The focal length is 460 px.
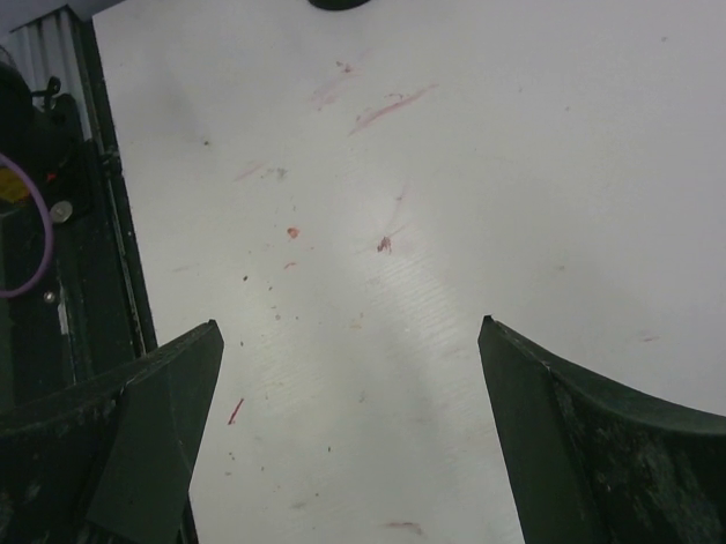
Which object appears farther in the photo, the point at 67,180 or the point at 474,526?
the point at 67,180

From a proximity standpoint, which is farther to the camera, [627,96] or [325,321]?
[627,96]

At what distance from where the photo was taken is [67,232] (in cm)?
50.1

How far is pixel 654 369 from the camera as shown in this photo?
337 millimetres

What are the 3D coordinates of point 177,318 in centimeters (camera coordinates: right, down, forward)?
(-17.7, 4.4, 43.3)

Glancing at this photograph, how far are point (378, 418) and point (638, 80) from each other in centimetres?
40.6

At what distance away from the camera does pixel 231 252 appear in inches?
17.73

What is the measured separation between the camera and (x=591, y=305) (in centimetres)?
36.4

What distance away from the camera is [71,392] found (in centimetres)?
9.3

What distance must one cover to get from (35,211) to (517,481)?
59.4cm

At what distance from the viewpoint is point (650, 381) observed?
334 mm

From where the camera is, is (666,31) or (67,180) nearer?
(666,31)

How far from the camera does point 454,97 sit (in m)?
0.471

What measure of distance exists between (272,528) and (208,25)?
1.944 ft

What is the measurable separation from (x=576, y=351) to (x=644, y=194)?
0.515 feet

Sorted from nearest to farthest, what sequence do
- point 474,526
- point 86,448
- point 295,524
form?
point 86,448 < point 474,526 < point 295,524

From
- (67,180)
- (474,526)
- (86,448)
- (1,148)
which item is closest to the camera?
(86,448)

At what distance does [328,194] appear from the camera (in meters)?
0.454

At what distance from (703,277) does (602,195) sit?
0.103 metres

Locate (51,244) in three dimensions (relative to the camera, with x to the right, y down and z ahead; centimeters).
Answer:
(-32.9, -2.9, 47.8)

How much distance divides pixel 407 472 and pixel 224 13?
1.961ft

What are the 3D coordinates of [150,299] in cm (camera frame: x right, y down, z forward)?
(-20.9, 2.7, 44.6)

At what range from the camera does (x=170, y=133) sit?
20.90 inches
